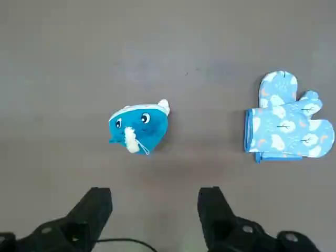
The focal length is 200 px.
<question>Which is the more faraway one, the small blue doll @ x=140, y=128 or the oven mitt @ x=286, y=126?</question>
<answer>The oven mitt.</answer>
<question>Along the viewing direction, how far away is the brown bench @ x=173, y=47? Report lengths in metres.</question>
<answer>0.584 m.</answer>
<question>What's the actual width across the small blue doll @ x=140, y=128? Report lengths in metres.</question>
<answer>0.136 m.</answer>
